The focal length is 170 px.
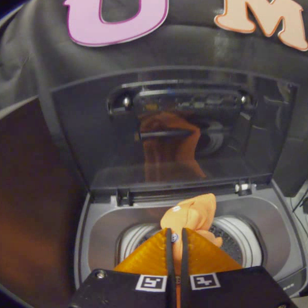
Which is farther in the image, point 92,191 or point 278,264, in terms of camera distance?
point 92,191

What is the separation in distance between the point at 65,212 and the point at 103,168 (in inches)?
4.46

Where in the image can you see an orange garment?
(193,212)

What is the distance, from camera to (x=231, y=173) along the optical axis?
28.4 cm

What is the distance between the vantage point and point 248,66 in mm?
343

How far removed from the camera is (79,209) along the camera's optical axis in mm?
277

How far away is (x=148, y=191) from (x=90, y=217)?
0.395 ft

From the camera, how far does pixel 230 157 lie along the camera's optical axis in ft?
0.93

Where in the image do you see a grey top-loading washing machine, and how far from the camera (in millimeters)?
(273, 228), 210 millimeters

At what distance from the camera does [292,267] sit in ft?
0.42

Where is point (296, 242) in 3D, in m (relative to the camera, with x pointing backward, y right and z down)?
(-0.158, 0.221, 0.163)

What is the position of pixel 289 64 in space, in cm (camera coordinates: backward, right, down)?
(-30.4, 38.1, -32.2)

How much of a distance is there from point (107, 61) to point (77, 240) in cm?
45.2

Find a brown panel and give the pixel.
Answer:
[10, 202]

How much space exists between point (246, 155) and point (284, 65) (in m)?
0.37

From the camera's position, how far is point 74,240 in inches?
8.91

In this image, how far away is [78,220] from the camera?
10.37 inches

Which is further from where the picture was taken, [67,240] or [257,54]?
[257,54]

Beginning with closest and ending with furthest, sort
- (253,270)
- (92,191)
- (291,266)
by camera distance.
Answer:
(253,270) → (291,266) → (92,191)

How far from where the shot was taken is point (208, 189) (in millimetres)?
281
